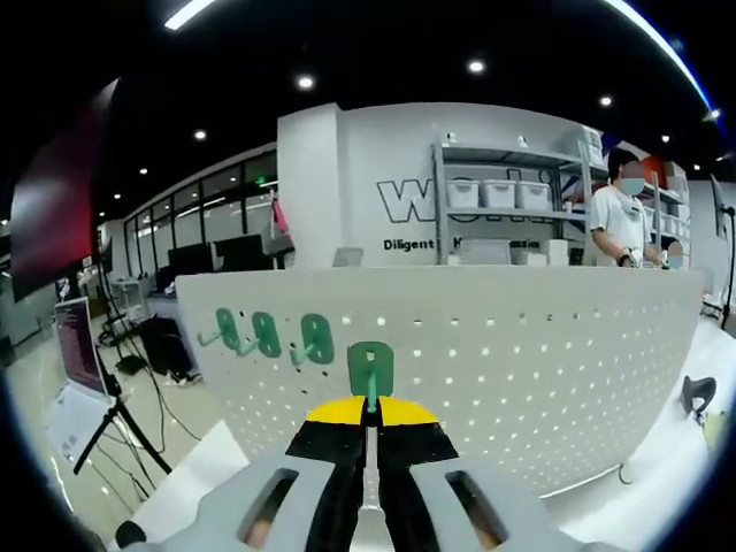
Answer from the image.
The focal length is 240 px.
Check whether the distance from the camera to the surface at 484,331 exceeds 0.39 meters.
No.

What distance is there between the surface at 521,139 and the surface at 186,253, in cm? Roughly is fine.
The actual distance between the surface at 521,139 and the surface at 186,253 is close to 353 centimeters.

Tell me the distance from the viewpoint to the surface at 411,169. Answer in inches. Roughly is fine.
The camera is separated from the surface at 411,169 by 92 inches.

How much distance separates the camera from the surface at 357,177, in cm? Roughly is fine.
The distance between the lens and the surface at 357,177 is 247 centimeters.

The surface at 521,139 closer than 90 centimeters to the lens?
No.

